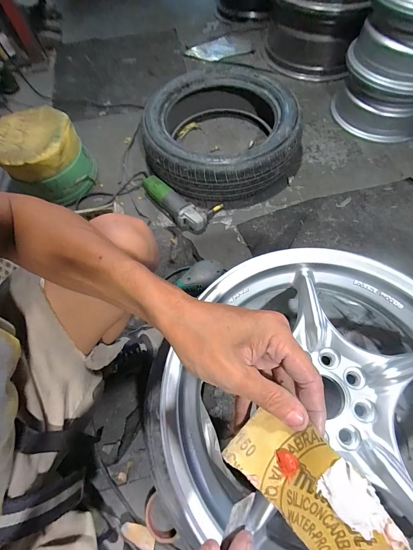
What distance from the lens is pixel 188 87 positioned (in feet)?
3.389

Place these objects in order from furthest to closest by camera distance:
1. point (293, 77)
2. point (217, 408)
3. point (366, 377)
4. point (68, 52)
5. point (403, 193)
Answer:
point (68, 52), point (293, 77), point (403, 193), point (217, 408), point (366, 377)

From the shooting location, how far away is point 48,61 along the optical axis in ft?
4.749

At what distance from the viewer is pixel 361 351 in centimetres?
36.8

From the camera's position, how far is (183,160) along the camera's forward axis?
31.64 inches

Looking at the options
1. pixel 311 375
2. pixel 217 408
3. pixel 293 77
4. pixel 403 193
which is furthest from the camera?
pixel 293 77

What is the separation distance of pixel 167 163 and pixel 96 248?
0.645 meters

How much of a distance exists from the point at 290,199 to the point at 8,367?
84.4 cm

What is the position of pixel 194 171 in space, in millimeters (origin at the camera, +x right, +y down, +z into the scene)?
(-33, -301, 810)

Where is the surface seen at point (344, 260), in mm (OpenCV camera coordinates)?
(202, -23, 409)

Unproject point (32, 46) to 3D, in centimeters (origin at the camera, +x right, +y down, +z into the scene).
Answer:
(-85.8, -113.1, 138.7)

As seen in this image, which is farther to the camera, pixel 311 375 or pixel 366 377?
pixel 366 377

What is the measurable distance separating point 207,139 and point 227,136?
0.110 meters

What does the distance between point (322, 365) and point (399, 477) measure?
0.438 feet

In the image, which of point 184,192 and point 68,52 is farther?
point 68,52

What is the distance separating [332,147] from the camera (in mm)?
994

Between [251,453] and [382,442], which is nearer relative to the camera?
[251,453]

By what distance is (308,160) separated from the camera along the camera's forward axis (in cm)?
98.3

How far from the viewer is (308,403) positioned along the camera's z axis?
0.674ft

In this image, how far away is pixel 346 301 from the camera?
462 millimetres

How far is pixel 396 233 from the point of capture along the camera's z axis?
31.96 inches

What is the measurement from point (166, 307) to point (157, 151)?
0.744 metres

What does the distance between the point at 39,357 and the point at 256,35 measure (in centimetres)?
167.6
